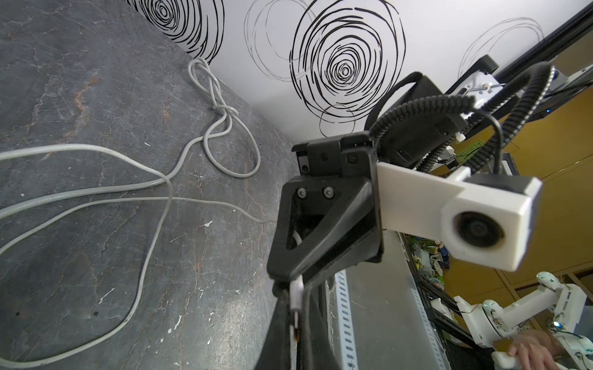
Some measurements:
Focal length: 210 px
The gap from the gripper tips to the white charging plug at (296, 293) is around 0.2 inches.
